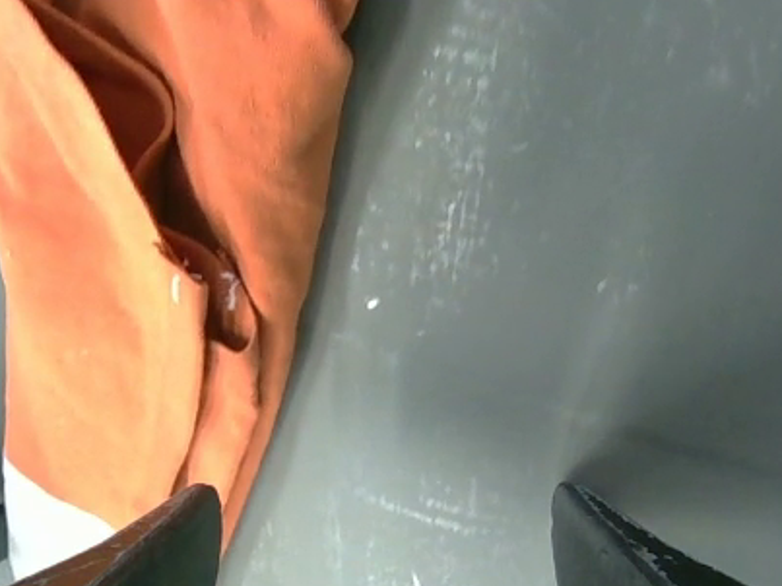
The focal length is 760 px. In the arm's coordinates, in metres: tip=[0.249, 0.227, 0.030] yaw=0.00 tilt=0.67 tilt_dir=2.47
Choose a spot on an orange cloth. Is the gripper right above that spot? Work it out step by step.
Orange cloth: at (169, 59)
Where the gripper would land: (436, 454)
Gap right in the picture: about -0.044 m
Gap up in the picture: about 0.078 m
Picture right, in the arm's axes = (cos(yaw), sin(yaw)) = (cos(0.00), sin(0.00)) = (1.000, 0.000)
Picture up, in the arm's axes = (-sin(yaw), cos(yaw)) = (0.000, 1.000)
Move = gap right * picture right + gap up * picture up = -0.044 * (1.000, 0.000) + 0.078 * (0.000, 1.000) = (-0.044, 0.078) m
Target = tip + move = (0.249, 0.227) + (-0.044, 0.078) = (0.205, 0.305) m
Distance to move = sqrt((-0.044)^2 + 0.078^2) = 0.090 m
Lined up (within 0.02 m)? 0.090 >= 0.02, so no
